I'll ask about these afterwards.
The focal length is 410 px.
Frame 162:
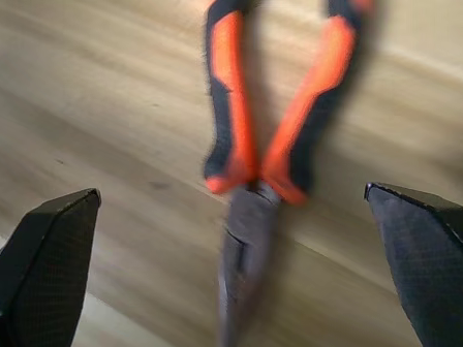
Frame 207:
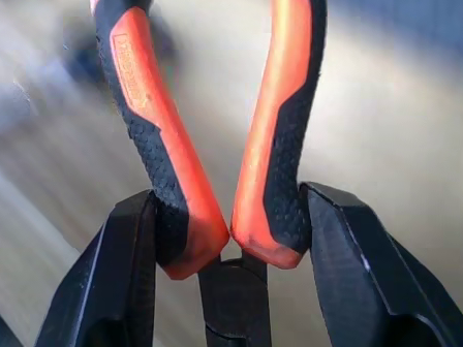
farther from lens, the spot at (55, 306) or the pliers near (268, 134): pliers near (268, 134)
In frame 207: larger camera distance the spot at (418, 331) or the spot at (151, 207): spot at (151, 207)
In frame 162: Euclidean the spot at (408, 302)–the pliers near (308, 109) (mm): 69
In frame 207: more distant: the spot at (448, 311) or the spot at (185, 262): spot at (185, 262)
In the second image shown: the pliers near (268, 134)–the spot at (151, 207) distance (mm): 29
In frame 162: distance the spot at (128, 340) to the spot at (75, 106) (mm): 98
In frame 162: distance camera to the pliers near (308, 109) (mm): 137
